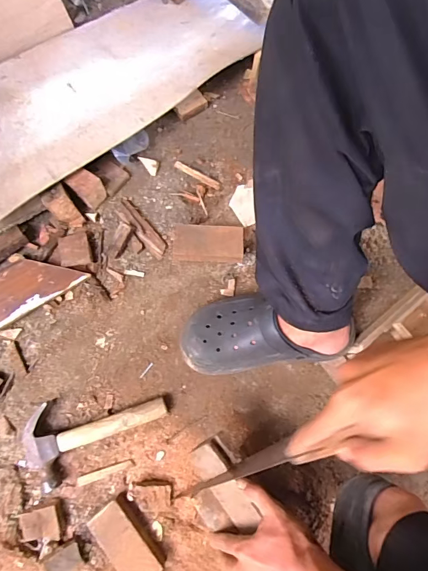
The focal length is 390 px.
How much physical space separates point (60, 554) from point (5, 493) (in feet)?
0.405

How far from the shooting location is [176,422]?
62.3cm

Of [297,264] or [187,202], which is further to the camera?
[187,202]

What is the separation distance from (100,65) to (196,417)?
0.651 m

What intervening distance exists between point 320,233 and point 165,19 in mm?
614

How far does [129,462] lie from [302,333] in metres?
0.341

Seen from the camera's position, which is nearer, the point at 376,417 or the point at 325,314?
the point at 376,417

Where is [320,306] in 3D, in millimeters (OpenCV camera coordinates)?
(142, 28, 521)

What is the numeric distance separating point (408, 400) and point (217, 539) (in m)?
0.362

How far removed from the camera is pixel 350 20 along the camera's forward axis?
280 mm

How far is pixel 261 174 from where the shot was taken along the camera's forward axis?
0.471 meters

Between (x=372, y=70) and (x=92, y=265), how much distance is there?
0.519 metres

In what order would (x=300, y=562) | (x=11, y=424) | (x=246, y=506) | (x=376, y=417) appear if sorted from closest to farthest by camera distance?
(x=376, y=417), (x=300, y=562), (x=246, y=506), (x=11, y=424)

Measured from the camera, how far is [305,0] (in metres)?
0.289

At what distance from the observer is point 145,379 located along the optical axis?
0.638 metres

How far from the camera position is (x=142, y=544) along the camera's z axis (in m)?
0.570

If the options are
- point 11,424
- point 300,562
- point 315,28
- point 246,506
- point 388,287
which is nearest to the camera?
point 315,28

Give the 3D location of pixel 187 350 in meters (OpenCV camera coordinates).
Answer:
(-0.041, 0.099, 0.591)

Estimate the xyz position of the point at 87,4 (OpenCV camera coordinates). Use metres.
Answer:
(-0.258, -0.575, 0.796)

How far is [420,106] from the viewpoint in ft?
0.942

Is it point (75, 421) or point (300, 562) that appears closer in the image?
point (300, 562)

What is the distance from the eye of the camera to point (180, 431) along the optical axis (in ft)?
2.034

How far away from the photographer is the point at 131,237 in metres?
0.680
